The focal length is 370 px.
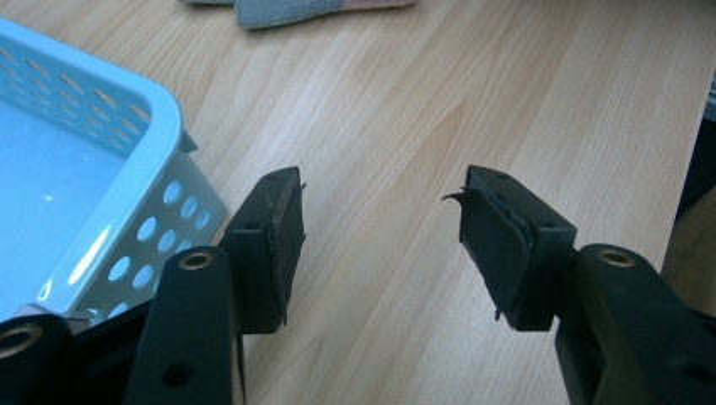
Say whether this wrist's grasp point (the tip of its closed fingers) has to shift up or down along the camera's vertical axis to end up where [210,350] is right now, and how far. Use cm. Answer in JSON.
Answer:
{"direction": "down", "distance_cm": 1.9}

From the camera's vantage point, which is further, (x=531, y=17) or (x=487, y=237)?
(x=531, y=17)

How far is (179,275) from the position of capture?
0.07 m

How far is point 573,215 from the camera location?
7.28 inches

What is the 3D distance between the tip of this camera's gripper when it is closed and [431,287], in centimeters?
7.4

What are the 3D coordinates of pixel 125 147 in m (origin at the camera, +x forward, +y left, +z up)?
(0.171, 0.109, 0.026)

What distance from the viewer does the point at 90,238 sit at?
0.09 metres

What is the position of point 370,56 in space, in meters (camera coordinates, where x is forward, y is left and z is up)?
(0.222, -0.008, 0.089)

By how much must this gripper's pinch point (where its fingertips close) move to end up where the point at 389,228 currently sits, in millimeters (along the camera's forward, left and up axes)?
(69, -5, -11)

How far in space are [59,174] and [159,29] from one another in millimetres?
108

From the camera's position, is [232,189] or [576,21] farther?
[576,21]

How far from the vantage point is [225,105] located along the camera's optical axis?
20.8cm

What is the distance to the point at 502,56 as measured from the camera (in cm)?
22.2

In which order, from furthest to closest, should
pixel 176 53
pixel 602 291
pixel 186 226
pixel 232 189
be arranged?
pixel 176 53 > pixel 232 189 > pixel 186 226 > pixel 602 291

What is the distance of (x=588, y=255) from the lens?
0.07 meters

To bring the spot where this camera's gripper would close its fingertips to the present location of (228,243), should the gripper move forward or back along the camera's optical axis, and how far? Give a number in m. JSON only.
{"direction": "back", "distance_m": 0.033}

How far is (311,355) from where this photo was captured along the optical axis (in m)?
0.16

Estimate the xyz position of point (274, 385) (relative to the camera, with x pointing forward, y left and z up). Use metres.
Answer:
(0.155, 0.036, -0.077)

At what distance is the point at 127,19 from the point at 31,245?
5.91 inches

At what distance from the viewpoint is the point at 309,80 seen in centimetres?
21.5

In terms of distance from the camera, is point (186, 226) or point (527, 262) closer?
point (527, 262)

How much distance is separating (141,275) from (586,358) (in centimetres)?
13.7

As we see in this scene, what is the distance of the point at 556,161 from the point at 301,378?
16.8cm

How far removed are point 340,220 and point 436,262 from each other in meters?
0.05

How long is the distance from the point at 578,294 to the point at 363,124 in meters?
0.15

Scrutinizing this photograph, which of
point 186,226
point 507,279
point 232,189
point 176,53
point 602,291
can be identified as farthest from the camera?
point 176,53

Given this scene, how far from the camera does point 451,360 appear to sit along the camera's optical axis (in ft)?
0.52
